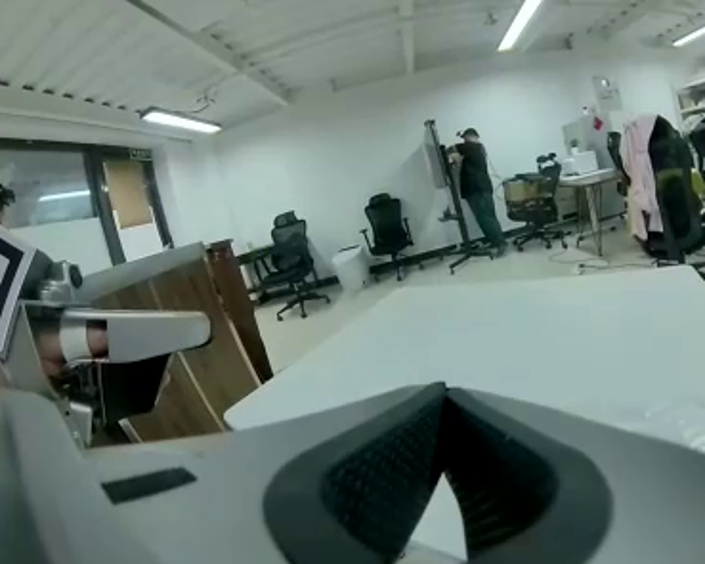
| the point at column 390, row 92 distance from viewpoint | 340 cm |
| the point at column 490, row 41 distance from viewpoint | 268 cm |
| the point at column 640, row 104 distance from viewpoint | 225 cm |
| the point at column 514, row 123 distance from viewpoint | 304 cm |
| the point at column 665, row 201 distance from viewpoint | 86 cm |
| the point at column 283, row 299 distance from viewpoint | 453 cm |
